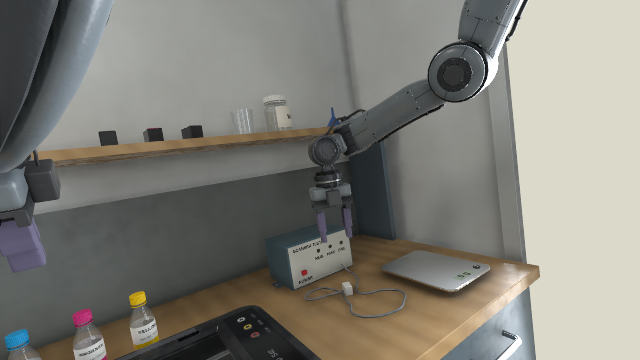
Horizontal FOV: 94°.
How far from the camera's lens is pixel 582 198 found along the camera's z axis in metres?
0.672

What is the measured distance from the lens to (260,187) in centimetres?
99.8

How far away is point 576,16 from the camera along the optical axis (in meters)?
0.630

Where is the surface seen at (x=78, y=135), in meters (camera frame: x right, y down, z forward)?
(-0.594, -0.109, 0.741)

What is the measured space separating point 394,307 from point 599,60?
0.656 meters

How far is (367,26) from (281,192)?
68.6 centimetres

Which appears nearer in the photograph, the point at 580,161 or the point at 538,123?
the point at 580,161

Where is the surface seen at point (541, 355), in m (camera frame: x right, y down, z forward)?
(0.586, 0.464, 0.798)

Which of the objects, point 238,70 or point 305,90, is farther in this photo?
point 305,90

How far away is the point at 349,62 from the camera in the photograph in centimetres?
122.2

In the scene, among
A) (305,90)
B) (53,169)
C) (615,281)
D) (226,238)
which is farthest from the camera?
(305,90)

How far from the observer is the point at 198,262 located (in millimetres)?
887

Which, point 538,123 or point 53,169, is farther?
point 538,123

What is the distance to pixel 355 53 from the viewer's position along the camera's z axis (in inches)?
46.69

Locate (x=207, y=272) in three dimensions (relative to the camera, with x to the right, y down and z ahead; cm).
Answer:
(-33.6, 27.6, 90.0)

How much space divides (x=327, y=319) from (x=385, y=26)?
0.946 metres

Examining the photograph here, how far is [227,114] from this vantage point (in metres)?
0.946

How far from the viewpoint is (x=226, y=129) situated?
3.096 ft

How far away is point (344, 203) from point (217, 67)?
23.21 inches

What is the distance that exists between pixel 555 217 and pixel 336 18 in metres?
0.999

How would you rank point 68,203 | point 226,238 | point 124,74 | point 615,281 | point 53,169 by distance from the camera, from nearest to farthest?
point 53,169, point 615,281, point 68,203, point 124,74, point 226,238

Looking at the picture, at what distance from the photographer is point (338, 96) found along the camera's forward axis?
1191 millimetres

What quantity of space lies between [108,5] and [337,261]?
86.6 centimetres
